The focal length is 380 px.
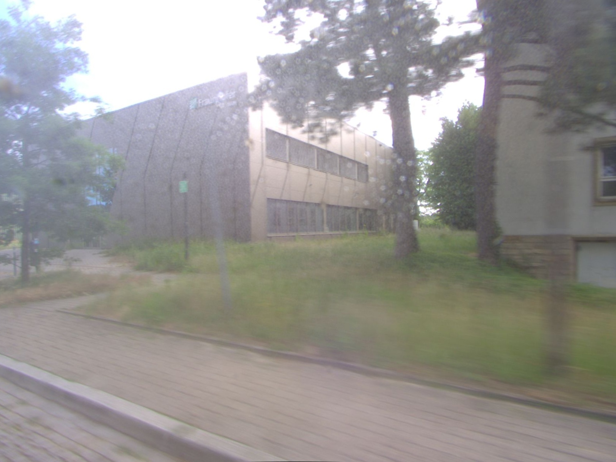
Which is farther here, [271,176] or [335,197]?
[335,197]

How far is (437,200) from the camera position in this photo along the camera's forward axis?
1860 inches

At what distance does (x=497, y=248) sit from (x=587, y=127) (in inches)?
223

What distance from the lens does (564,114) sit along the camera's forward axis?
319 centimetres

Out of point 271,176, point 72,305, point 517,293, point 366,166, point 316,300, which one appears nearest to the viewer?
point 316,300

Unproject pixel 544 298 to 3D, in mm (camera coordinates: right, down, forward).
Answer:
(3483, 955, 5700)

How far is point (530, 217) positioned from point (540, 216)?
31cm

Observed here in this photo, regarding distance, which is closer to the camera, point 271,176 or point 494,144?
point 494,144

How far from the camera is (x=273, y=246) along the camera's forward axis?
1951 cm

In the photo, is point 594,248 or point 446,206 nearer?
point 594,248

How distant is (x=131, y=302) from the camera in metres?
6.59

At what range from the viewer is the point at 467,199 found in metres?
45.8

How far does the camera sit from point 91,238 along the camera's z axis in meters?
10.3

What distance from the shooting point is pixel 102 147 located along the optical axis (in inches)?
381

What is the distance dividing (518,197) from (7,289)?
1673 cm

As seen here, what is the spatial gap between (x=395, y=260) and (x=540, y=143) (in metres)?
7.59

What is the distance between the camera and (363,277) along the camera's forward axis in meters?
8.03

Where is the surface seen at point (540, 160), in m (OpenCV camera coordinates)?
(8.55, -2.50, 14.35)

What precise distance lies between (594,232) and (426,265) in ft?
24.9

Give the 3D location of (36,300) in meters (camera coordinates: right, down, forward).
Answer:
(-5.73, 1.40, 7.71)

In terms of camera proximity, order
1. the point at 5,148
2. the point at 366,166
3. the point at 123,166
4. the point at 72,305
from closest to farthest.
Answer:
the point at 72,305
the point at 5,148
the point at 123,166
the point at 366,166

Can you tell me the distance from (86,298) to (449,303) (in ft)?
24.0

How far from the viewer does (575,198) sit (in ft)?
45.4
